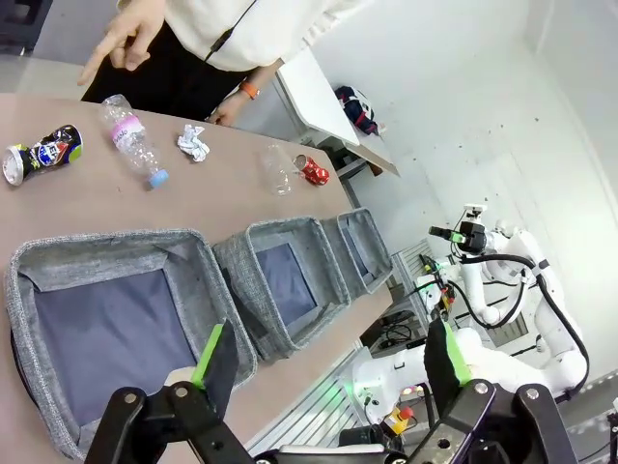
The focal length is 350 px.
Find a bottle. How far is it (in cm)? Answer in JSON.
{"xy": [127, 130], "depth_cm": 47.1}
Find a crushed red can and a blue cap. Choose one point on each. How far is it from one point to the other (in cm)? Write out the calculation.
Crushed red can: at (316, 174), depth ≈ 101.4 cm
Blue cap: at (161, 176), depth ≈ 51.4 cm
Difference across the image ≈ 26.3 cm
Depth difference = 101.4 - 51.4 = 50.0 cm
Straight-line distance = √(difference across the image² + depth difference²) = √(26.3² + 50.0²) = 56.5 cm
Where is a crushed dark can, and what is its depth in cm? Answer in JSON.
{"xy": [59, 149], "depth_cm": 35.7}
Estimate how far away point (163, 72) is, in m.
0.693
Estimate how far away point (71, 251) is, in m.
0.336
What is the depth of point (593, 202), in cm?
281.5
